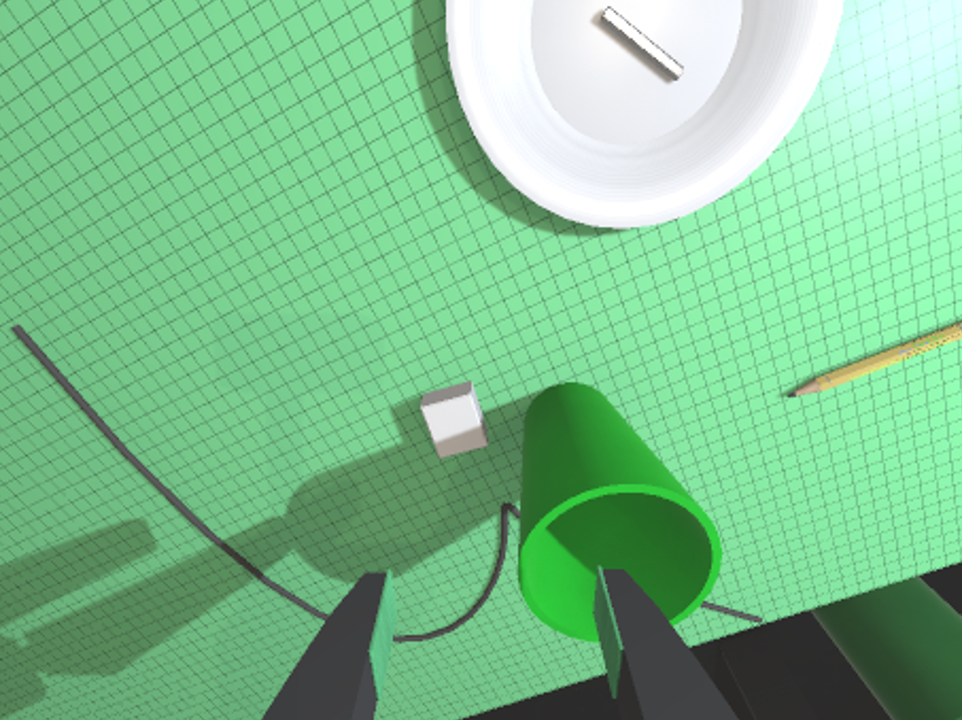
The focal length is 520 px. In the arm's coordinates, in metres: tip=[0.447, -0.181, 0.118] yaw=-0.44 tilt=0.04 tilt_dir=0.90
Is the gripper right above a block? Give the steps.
Block: at (455, 419)
Going straight down, the gripper lands at: (488, 404)
Gap right in the image ≈ -0.016 m
Gap up in the image ≈ 0.001 m
Image right, in the arm's axes = (cos(yaw), sin(yaw)) = (cos(-0.44), sin(-0.44)) = (0.905, -0.426)
Image up, in the arm's axes = (-sin(yaw), cos(yaw)) = (0.426, 0.905)
Move = gap right × image right + gap up × image up = -0.016 × (0.905, -0.426) + 0.001 × (0.426, 0.905) = (-0.014, 0.008) m
Goal = tip + move = (0.447, -0.181) + (-0.014, 0.008) = (0.433, -0.173) m
Distance to move = √((-0.014)² + 0.008²) = 0.016 m
Lined up (within 0.02 m)? 0.016 < 0.02, so yes
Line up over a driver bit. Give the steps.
Driver bit: at (642, 43)
Going straight down, the gripper lands at: (488, 404)
Gap right in the image ≈ 0.060 m
Gap up in the image ≈ 0.149 m
Image right, in the arm's axes = (cos(yaw), sin(yaw)) = (cos(-0.44), sin(-0.44)) = (0.905, -0.426)
Image up, in the arm's axes = (-sin(yaw), cos(yaw)) = (0.426, 0.905)
Move = gap right × image right + gap up × image up = 0.060 × (0.905, -0.426) + 0.149 × (0.426, 0.905) = (0.118, 0.109) m
Goal = tip + move = (0.447, -0.181) + (0.118, 0.109) = (0.565, -0.072) m
Distance to move = √(0.118² + 0.109²) = 0.161 m
Lined up before the move (within 0.02 m)? 0.161 ≥ 0.02, so no
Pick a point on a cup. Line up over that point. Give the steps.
Cup: at (608, 525)
Going straight down, the gripper lands at: (488, 404)
Gap right in the image ≈ 0.052 m
Gap up in the image ≈ -0.034 m
Image right, in the arm's axes = (cos(yaw), sin(yaw)) = (cos(-0.44), sin(-0.44)) = (0.905, -0.426)
Image up, in the arm's axes = (-sin(yaw), cos(yaw)) = (0.426, 0.905)
Move = gap right × image right + gap up × image up = 0.052 × (0.905, -0.426) + (-0.034) × (0.426, 0.905) = (0.033, -0.053) m
Goal = tip + move = (0.447, -0.181) + (0.033, -0.053) = (0.480, -0.234) m
Distance to move = √(0.033² + (-0.053)²) = 0.062 m
Lined up before the move (within 0.02 m)? 0.062 ≥ 0.02, so no
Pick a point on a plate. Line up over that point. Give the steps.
Plate: at (599, 90)
Going straight down, the gripper lands at: (488, 404)
Gap right in the image ≈ 0.047 m
Gap up in the image ≈ 0.136 m
Image right, in the arm's axes = (cos(yaw), sin(yaw)) = (cos(-0.44), sin(-0.44)) = (0.905, -0.426)
Image up, in the arm's axes = (-sin(yaw), cos(yaw)) = (0.426, 0.905)
Move = gap right × image right + gap up × image up = 0.047 × (0.905, -0.426) + 0.136 × (0.426, 0.905) = (0.100, 0.103) m
Goal = tip + move = (0.447, -0.181) + (0.100, 0.103) = (0.547, -0.078) m
Distance to move = √(0.100² + 0.103²) = 0.144 m
Lined up before the move (within 0.02 m)? 0.144 ≥ 0.02, so no
